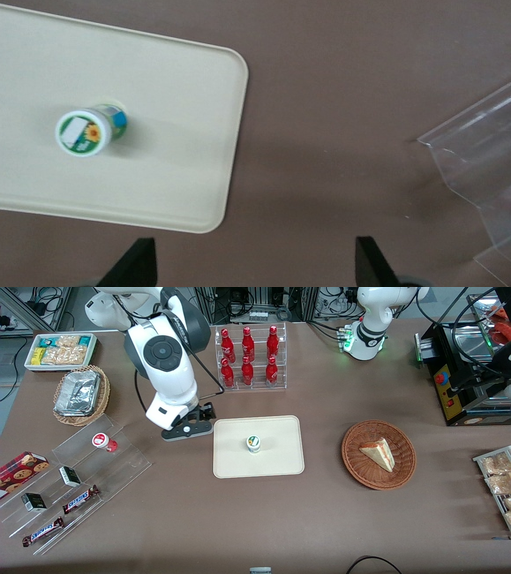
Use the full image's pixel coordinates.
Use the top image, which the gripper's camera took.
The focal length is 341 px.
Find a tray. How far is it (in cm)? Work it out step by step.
Pixel: (168, 174)
Edge pixels: (98, 221), (121, 29)
Apparent span = √((121 − 98)² + (221 − 29)²) = 193 px
True span ≈ 27.0 cm
Distance = focal length × true span ÷ apparent span = 341 × 27.0 ÷ 193 = 47.7 cm
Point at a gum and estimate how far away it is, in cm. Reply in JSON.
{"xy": [87, 131], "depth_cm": 38.1}
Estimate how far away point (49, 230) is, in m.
0.48
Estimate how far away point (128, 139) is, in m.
0.47
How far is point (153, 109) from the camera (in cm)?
46.6
